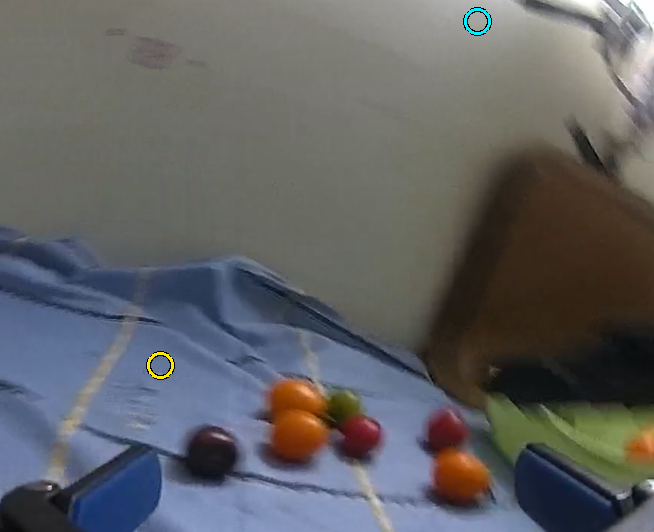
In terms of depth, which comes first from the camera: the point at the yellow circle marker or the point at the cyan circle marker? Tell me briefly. Should be the point at the yellow circle marker.
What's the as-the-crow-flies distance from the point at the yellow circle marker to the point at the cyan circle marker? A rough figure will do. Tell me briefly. Looks like 44 cm.
